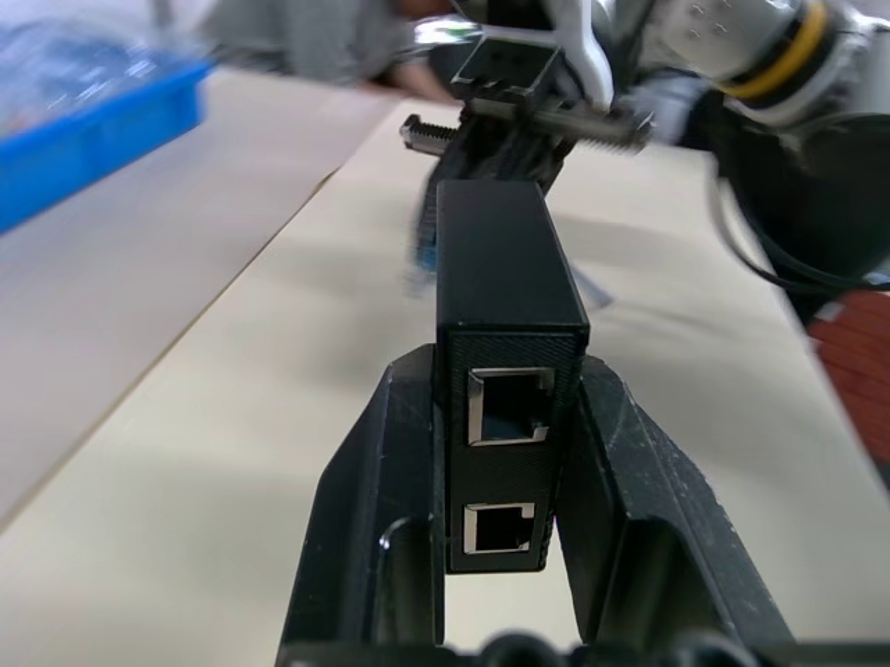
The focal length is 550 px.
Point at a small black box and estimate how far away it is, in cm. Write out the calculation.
Location: (515, 330)
Edges: (437, 375), (579, 375)
Span in the image = 579 - 437 = 142 px
True span ≈ 1.9 cm
Depth = focal length * true span / span in the image = 550 * 1.9 / 142 = 7.4 cm
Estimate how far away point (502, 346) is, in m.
0.07
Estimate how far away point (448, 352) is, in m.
0.07
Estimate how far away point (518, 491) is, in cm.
8.1
